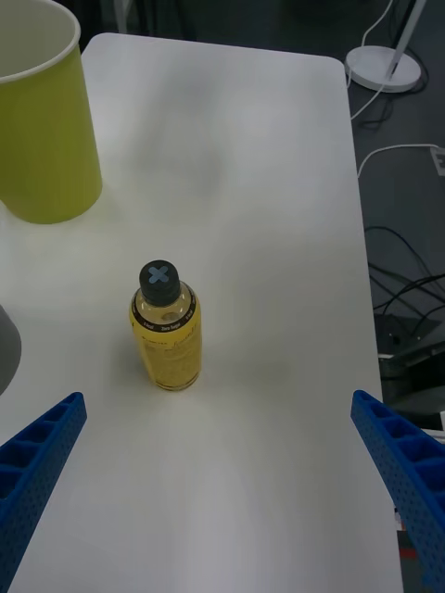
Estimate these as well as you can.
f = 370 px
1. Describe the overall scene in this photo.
A small yellow bottle with a black cap stands on a white table, between two blue gripper fingers. A yellow-green container and part of a gray object are at the left edge. Beyond the table are a dark floor, some cables and a white round base.
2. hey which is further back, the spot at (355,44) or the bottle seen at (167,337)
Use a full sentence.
Between the bottle seen at (167,337) and the spot at (355,44), the one that lies farther from the camera is the spot at (355,44).
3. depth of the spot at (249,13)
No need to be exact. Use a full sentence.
The camera is separated from the spot at (249,13) by 262 cm.
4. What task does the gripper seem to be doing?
Reaching to grasp a bottle
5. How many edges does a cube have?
12 edges
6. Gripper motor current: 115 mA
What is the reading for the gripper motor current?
115 mA
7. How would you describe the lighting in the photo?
The lighting is soft and somewhat dim, with faint shadows on the tabletop.
